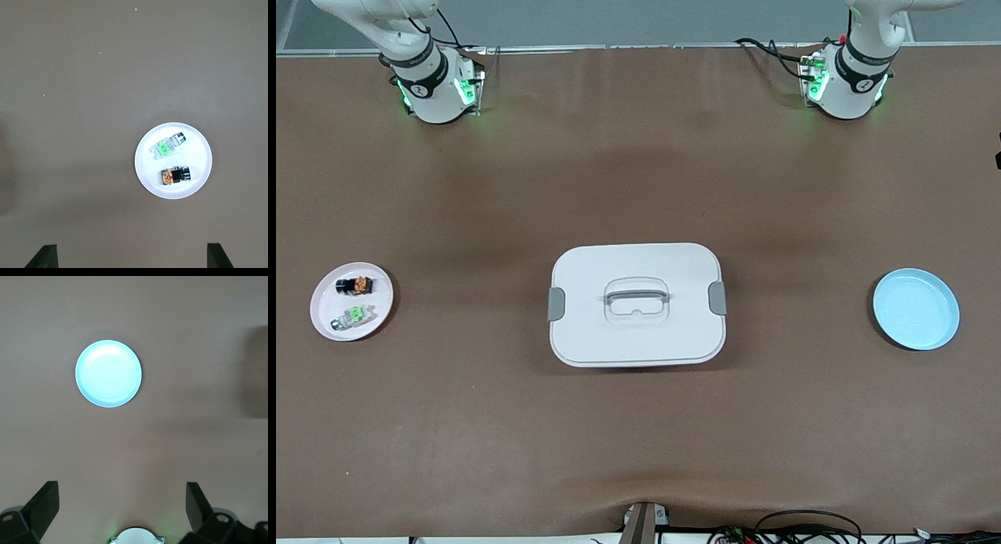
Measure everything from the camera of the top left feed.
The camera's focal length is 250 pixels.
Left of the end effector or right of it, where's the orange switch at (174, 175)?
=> Right
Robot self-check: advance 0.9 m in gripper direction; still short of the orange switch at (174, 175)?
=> Nope
